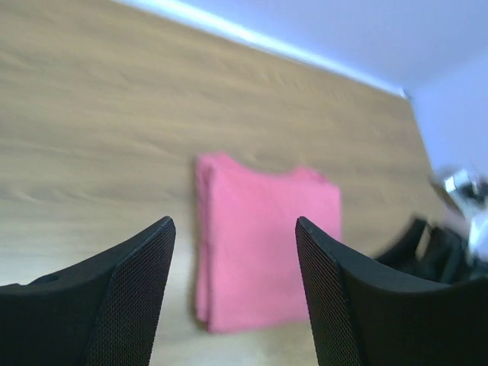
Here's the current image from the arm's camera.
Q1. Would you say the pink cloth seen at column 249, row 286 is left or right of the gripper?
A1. right

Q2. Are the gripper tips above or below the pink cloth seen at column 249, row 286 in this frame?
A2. above

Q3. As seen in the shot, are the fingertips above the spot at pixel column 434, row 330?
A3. yes

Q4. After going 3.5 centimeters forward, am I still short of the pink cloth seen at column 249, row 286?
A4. yes

